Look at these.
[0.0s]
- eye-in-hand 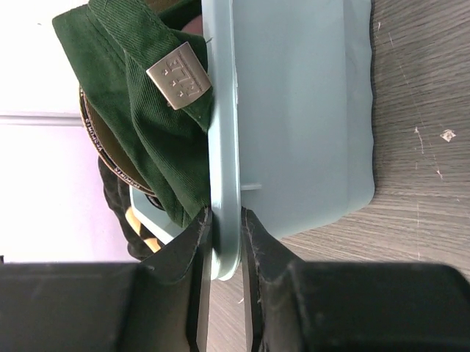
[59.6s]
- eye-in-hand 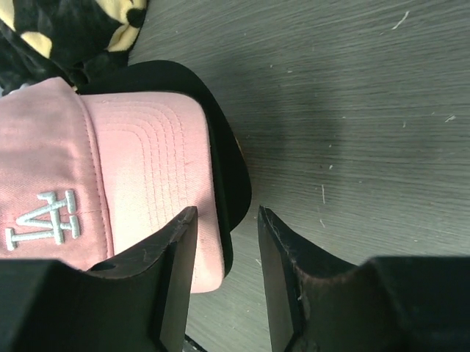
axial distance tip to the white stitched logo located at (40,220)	6 mm
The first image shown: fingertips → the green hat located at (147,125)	59 mm
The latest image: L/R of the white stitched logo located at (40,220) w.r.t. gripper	left
